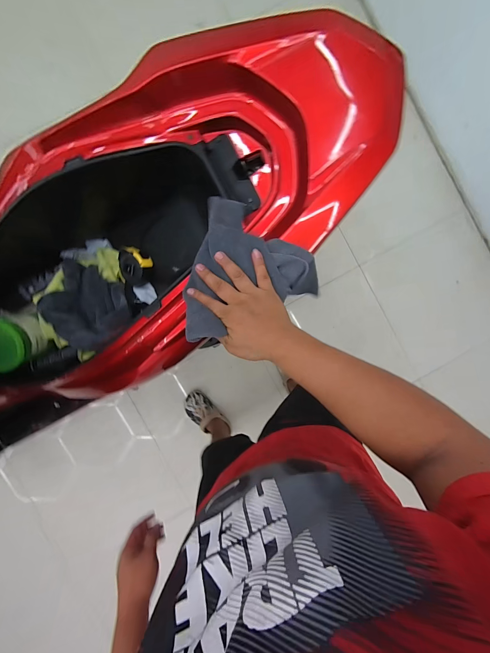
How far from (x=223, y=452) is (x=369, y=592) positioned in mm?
737

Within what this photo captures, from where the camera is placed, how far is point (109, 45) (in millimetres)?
1210

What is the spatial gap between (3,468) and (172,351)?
105.8 centimetres

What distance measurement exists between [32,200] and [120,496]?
121.1 cm

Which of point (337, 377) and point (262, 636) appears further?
point (337, 377)

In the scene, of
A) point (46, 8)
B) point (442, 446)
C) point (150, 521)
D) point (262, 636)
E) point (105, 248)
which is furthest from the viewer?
point (46, 8)

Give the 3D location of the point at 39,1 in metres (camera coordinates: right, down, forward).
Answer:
(-0.849, -1.341, 1.148)

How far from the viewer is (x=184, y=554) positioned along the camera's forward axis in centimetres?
27.0

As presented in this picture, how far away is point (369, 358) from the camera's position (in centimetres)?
124.4

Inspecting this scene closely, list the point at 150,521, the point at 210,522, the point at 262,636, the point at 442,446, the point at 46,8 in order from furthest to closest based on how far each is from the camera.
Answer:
the point at 46,8 > the point at 150,521 > the point at 210,522 > the point at 442,446 > the point at 262,636

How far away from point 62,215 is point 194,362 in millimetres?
742

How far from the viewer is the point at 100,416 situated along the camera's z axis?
47.47 inches

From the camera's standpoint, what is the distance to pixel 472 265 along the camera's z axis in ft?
4.213

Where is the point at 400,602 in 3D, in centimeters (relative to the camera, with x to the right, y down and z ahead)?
(8.1, 14.4, 14.5)

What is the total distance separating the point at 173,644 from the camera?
199 mm

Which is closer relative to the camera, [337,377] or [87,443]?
[337,377]

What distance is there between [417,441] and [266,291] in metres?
0.246

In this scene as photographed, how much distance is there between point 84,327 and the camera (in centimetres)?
59.6

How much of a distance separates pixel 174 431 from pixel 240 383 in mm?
351

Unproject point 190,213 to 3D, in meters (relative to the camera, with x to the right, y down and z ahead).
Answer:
(-0.111, -0.231, 0.569)

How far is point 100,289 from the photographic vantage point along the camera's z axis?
2.078 ft

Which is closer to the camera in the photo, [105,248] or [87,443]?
[105,248]

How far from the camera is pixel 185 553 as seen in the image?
271mm
